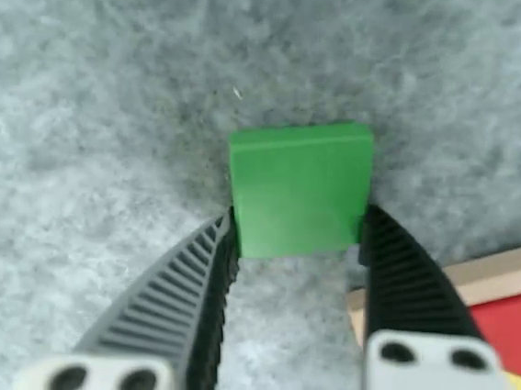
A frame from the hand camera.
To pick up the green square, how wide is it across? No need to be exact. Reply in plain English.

Best guess: 3 centimetres.

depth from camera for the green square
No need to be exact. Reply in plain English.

It's about 10 centimetres away.

